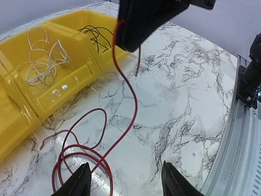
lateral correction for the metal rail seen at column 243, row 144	Right.
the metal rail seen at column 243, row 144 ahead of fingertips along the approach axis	3.2 inches.
